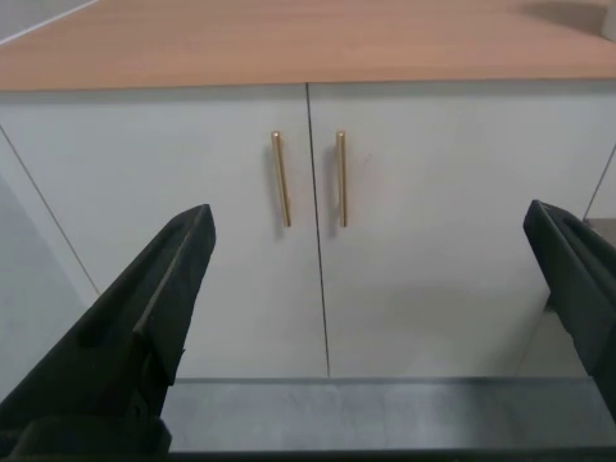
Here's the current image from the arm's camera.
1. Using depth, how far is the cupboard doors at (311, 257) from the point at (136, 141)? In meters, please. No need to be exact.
0.31
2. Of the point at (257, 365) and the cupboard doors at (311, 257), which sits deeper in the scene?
point at (257, 365)
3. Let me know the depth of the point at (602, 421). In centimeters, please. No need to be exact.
89
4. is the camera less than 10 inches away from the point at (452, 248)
no
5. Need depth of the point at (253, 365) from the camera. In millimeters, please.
909
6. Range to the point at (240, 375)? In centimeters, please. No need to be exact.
94
